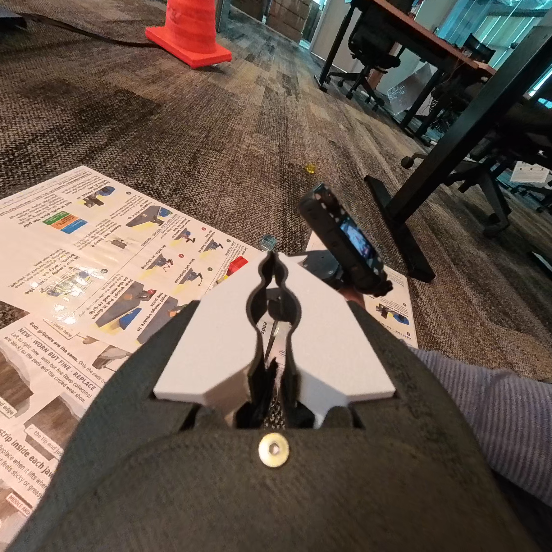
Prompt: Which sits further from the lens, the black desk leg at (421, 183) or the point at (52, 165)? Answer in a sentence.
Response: The black desk leg at (421, 183) is further away.

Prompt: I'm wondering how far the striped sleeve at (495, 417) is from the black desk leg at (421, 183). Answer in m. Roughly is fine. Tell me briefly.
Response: Around 0.68 metres.

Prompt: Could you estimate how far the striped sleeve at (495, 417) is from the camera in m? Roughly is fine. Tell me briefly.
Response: 0.25 metres.

